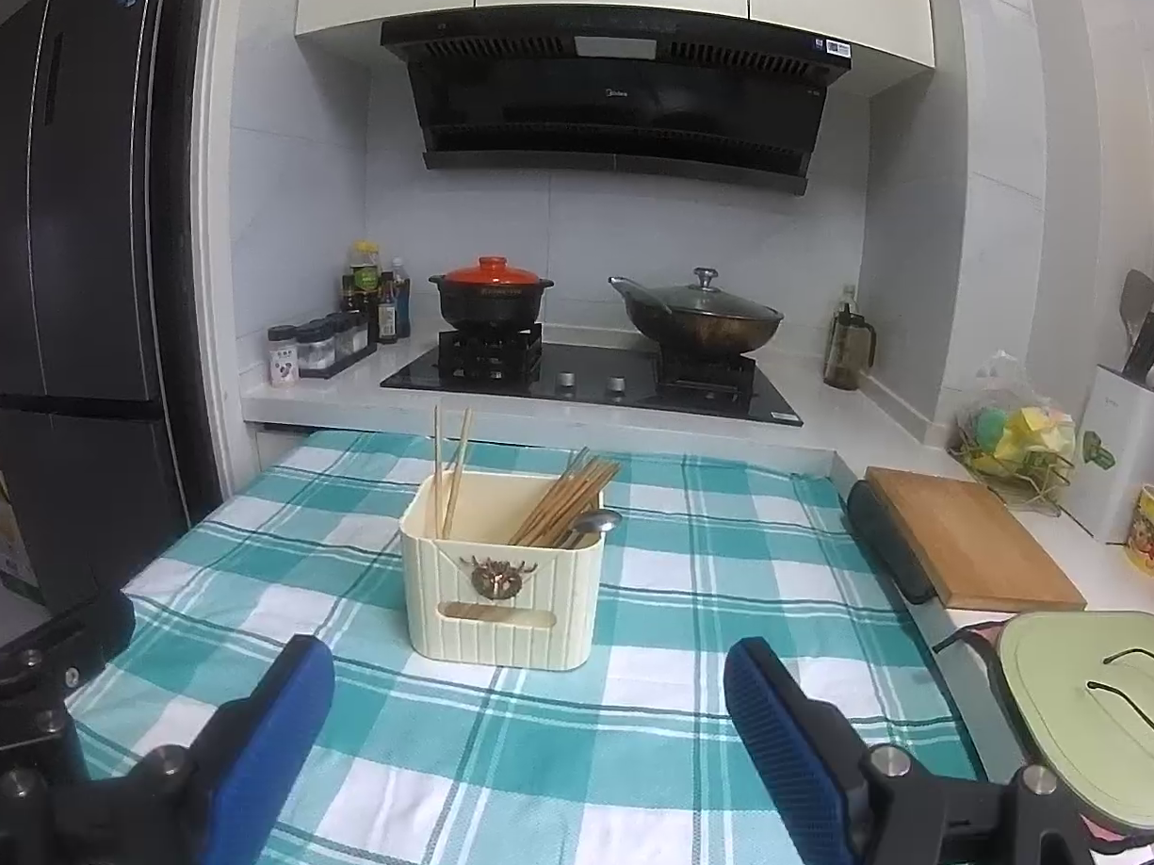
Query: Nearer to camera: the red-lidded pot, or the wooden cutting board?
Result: wooden cutting board
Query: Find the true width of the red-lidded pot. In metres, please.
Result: 0.204
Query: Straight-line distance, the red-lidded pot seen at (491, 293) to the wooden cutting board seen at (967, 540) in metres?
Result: 0.888
